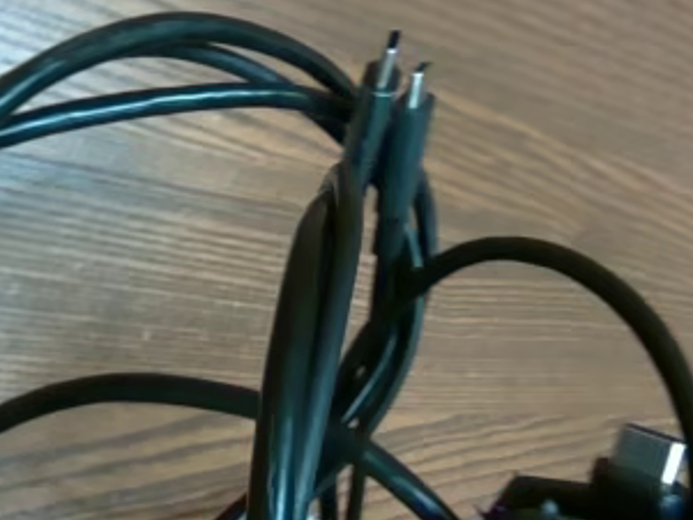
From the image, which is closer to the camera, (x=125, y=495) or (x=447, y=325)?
(x=125, y=495)

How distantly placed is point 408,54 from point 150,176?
0.15 m

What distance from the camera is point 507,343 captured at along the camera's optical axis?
1.410 ft

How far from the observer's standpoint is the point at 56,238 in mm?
262

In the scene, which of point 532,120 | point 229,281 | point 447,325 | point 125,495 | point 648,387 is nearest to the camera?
point 125,495

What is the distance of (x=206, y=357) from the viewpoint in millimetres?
303

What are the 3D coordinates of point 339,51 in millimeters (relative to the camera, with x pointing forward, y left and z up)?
(344, 4, 93)

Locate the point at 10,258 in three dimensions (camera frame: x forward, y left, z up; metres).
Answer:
(0.252, 0.117, 0.001)

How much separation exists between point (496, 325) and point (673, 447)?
0.32 m

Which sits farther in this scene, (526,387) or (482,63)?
(526,387)

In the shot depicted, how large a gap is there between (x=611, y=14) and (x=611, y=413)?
0.823 feet

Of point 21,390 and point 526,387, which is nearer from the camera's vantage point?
point 21,390

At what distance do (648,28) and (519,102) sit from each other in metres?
0.14

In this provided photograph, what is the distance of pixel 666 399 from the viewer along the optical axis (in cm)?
54.7

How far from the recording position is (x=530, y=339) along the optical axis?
44.4 centimetres

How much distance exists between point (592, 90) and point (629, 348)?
17.0 cm

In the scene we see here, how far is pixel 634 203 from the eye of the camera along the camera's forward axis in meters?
0.51

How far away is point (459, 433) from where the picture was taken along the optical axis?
40.6 centimetres

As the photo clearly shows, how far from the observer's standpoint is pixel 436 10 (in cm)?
38.4

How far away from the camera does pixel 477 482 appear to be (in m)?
0.42

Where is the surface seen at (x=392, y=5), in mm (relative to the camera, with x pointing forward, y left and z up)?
(365, -21, 119)

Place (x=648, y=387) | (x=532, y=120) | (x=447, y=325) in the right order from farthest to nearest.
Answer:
1. (x=648, y=387)
2. (x=532, y=120)
3. (x=447, y=325)
